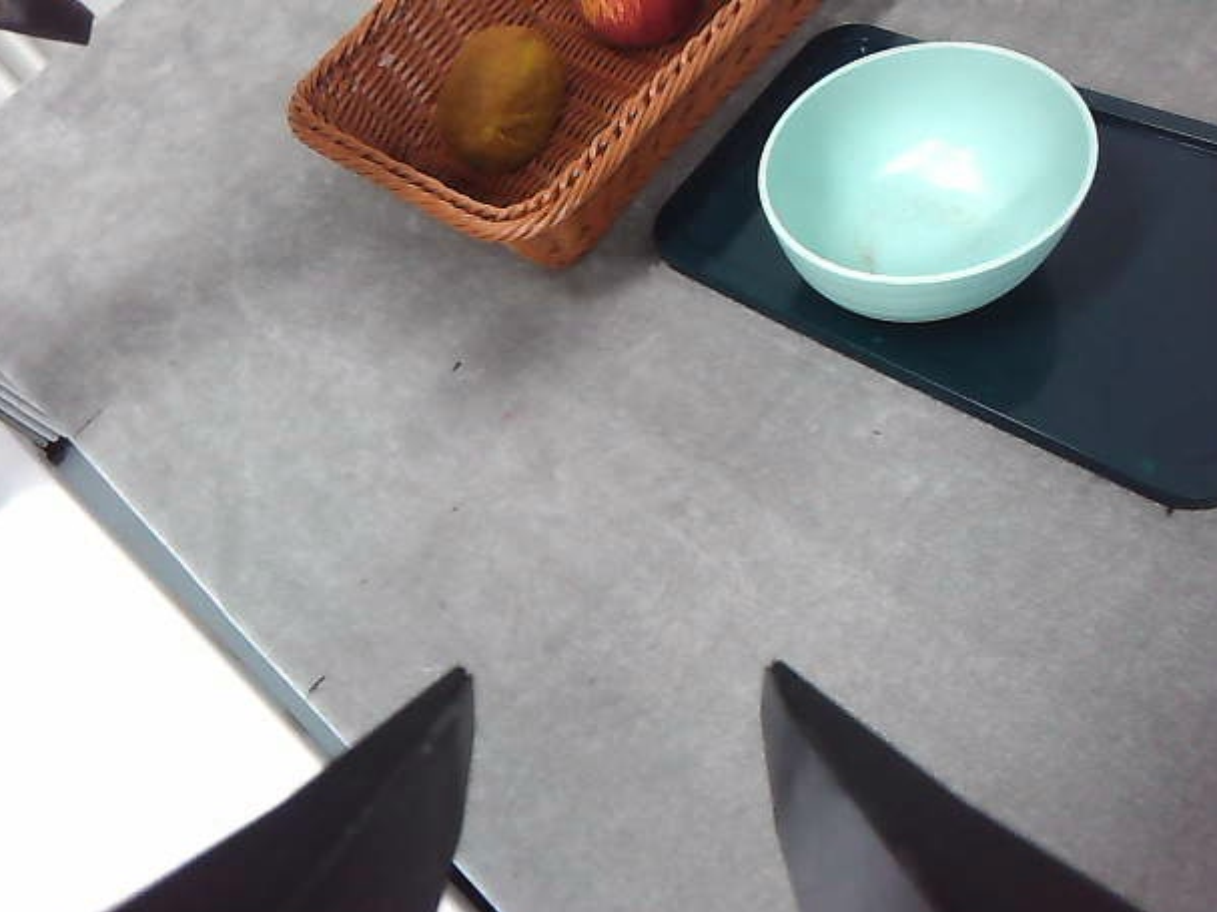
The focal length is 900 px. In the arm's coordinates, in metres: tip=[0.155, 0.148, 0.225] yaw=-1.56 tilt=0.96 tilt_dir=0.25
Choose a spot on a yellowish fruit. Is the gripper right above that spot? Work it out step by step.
Yellowish fruit: pixel (498, 93)
Where the gripper would land: (808, 892)
Error right in the image ≈ -0.104 m
Error up in the image ≈ 0.346 m
Image right, in the arm's axes = (cos(yaw), sin(yaw)) = (cos(-1.56), sin(-1.56)) = (0.011, -1.000)
Image up, in the arm's axes = (-sin(yaw), cos(yaw)) = (1.000, 0.011)
Move = error right · image right + error up · image up = -0.104 · (0.011, -1.000) + 0.346 · (1.000, 0.011) = (0.345, 0.108) m
Goal = tip + move = (0.155, 0.148) + (0.345, 0.108) = (0.500, 0.256) m
Length of the move = √(0.345² + 0.108²) = 0.362 m
Lined up (within 0.02 m)? 0.362 ≥ 0.02, so no
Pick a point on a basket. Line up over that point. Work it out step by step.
Basket: pixel (560, 213)
Where the gripper would land: (808, 892)
Error right in the image ≈ -0.068 m
Error up in the image ≈ 0.252 m
Image right, in the arm's axes = (cos(yaw), sin(yaw)) = (cos(-1.56), sin(-1.56)) = (0.011, -1.000)
Image up, in the arm's axes = (-sin(yaw), cos(yaw)) = (1.000, 0.011)
Move = error right · image right + error up · image up = -0.068 · (0.011, -1.000) + 0.252 · (1.000, 0.011) = (0.251, 0.071) m
Goal = tip + move = (0.155, 0.148) + (0.251, 0.071) = (0.406, 0.219) m
Length of the move = √(0.251² + 0.071²) = 0.261 m
Lined up before the move (within 0.02 m)? 0.261 ≥ 0.02, so no
